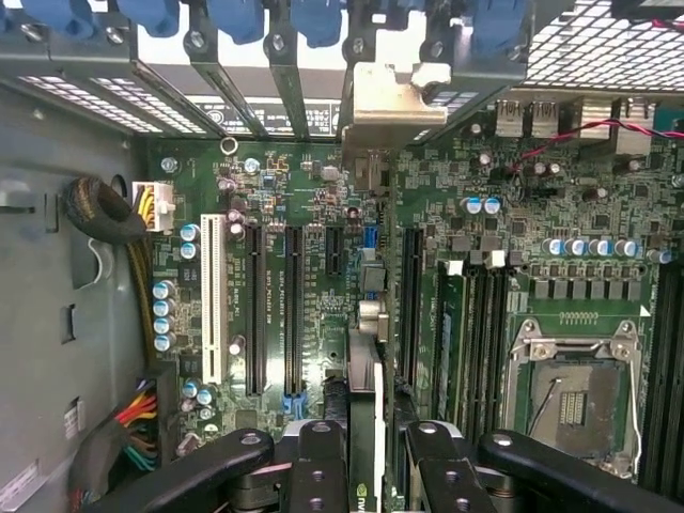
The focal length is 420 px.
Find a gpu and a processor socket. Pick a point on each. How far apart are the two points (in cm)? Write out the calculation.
Gpu: pixel (363, 390), depth ~ 12.9 cm
Processor socket: pixel (572, 401), depth ~ 23.5 cm
Difference in the image plane ~ 12.9 cm
Depth difference = 23.5 - 12.9 = 10.6 cm
Distance = sqrt(difference in the image plane**2 + depth difference**2) = sqrt(12.9**2 + 10.6**2) = 16.7 cm
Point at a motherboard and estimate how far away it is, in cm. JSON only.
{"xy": [322, 192], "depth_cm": 21.8}
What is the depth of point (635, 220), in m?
0.23
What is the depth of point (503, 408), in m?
0.23
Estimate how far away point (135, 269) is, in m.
0.21
